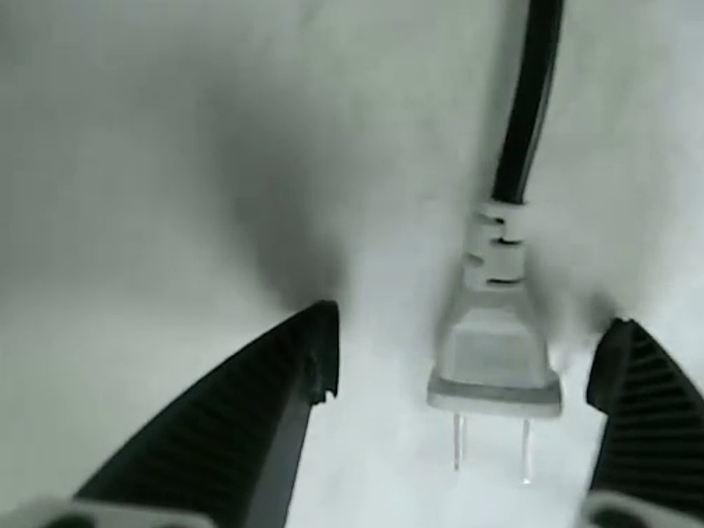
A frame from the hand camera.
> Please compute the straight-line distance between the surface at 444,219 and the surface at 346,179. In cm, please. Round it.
2 cm
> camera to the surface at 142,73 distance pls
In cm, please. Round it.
11 cm
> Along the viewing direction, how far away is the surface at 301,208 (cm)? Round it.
12 cm
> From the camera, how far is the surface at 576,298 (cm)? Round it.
13 cm
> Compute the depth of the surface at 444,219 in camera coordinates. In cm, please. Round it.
12 cm
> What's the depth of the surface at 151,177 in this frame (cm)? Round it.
12 cm
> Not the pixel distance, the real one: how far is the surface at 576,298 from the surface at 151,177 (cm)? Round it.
9 cm
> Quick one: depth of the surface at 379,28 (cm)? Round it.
10 cm
